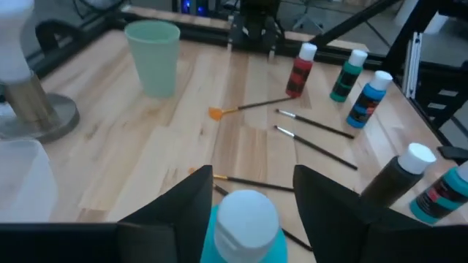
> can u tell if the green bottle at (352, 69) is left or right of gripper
right
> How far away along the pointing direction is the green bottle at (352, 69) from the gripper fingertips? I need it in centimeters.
35.5
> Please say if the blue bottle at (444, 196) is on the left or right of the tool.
right
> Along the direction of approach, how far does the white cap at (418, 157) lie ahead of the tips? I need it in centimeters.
12.1
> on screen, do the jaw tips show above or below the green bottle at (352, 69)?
below
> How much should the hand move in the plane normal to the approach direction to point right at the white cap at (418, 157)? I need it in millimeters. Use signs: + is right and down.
[+177, +49]
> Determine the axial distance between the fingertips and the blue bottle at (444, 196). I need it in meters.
0.133
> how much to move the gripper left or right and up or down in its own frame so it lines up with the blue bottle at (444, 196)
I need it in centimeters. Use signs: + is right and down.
[+23.0, +10.5]
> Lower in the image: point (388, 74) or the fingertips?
the fingertips
